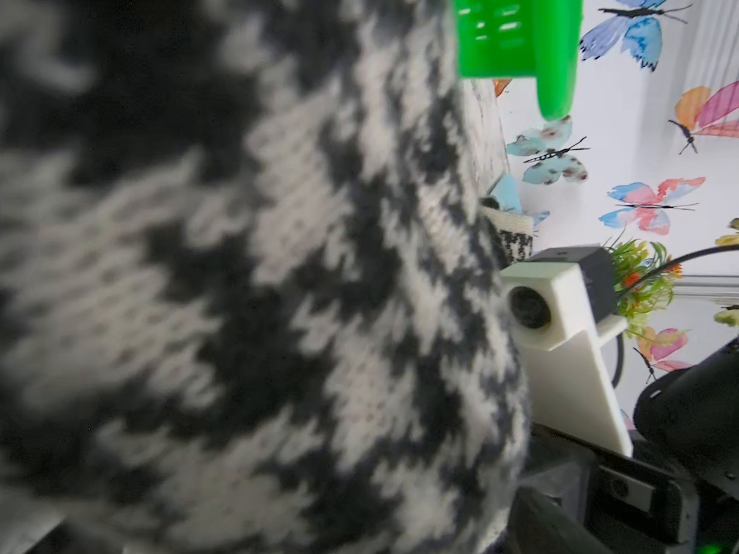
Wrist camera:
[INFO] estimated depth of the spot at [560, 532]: 8.1cm
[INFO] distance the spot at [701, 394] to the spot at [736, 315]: 79.1cm
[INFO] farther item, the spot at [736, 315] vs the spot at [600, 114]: The spot at [736, 315]
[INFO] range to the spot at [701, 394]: 19.6cm
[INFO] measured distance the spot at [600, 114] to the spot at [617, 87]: 4.1cm
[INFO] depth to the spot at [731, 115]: 55.9cm
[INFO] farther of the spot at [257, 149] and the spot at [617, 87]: The spot at [617, 87]
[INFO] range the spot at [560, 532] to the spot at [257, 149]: 8.5cm
